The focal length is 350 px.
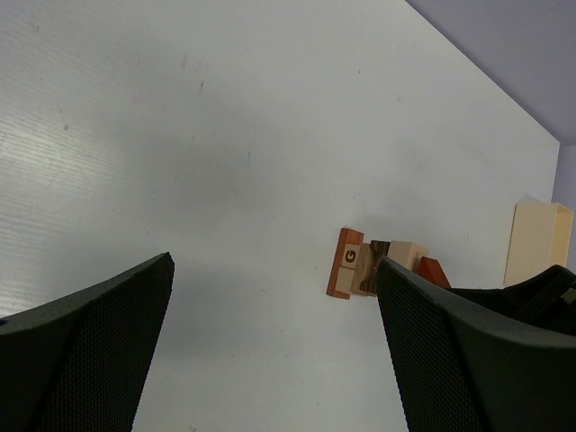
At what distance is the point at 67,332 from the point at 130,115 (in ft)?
0.97

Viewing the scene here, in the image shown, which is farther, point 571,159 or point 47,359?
point 571,159

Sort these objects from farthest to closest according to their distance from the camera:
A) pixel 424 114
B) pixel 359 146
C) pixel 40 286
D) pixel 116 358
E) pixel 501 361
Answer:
pixel 424 114
pixel 359 146
pixel 40 286
pixel 116 358
pixel 501 361

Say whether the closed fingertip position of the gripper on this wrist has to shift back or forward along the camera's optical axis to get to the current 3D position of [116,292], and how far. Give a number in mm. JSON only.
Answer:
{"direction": "back", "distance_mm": 48}

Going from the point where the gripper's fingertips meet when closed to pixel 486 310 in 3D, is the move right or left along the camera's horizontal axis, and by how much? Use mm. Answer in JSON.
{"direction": "right", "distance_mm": 57}

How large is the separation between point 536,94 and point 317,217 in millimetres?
544

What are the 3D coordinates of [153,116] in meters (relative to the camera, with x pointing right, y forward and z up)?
(-0.130, 0.341, 0.099)

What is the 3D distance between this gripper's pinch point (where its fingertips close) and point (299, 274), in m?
0.29

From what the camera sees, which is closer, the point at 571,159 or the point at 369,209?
the point at 369,209

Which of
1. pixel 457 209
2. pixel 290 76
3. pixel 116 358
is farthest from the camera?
pixel 457 209

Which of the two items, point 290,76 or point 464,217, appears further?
point 464,217

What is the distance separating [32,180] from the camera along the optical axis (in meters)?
0.29

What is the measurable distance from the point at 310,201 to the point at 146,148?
0.20m

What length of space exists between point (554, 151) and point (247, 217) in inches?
30.30

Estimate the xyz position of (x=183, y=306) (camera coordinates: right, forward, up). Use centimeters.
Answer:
(-10.6, 36.0, -9.0)

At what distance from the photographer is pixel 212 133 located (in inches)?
14.66

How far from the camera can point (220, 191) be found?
1.241 ft

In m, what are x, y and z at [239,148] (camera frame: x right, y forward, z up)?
(-0.052, 0.389, 0.077)

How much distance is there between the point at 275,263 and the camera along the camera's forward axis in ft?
1.36

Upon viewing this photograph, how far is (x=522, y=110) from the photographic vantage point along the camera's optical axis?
0.70m

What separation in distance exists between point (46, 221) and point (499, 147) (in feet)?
2.37

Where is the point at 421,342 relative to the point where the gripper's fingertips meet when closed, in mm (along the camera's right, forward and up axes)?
(43, -52, -17)

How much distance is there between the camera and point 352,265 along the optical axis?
1.412 ft

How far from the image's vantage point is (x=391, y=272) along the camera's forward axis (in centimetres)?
12.7

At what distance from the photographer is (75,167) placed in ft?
1.01

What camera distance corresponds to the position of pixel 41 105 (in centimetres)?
29.4

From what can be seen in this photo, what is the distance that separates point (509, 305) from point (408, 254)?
11.4 centimetres
